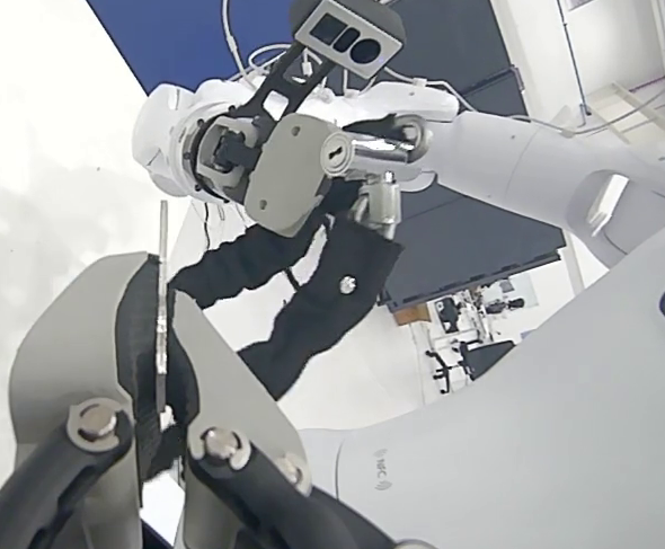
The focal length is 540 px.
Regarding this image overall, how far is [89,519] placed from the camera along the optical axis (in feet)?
0.256

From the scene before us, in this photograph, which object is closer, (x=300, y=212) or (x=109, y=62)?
(x=300, y=212)

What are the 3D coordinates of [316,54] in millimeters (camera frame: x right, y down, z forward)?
(-10, -139, 357)

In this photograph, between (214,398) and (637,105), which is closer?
(214,398)

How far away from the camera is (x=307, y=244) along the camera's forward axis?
291 millimetres

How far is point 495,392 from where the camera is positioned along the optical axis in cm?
45.9

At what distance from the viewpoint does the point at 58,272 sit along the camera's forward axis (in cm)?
44.8

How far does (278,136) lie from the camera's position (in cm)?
28.7

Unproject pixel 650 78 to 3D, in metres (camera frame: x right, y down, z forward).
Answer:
(2.996, -1.878, 6.176)

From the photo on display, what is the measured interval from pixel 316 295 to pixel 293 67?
0.171 metres

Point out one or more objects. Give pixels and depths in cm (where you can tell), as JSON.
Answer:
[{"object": "keyhole", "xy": [335, 152], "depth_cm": 27.1}, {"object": "key", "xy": [162, 315]}]

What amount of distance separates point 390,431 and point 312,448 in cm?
7.1

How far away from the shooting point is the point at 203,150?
33.7 centimetres

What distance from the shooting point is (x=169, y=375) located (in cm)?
10.6

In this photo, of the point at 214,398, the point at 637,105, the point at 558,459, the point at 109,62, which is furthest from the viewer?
the point at 637,105

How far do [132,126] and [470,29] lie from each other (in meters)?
2.394

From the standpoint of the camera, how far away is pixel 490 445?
0.430m
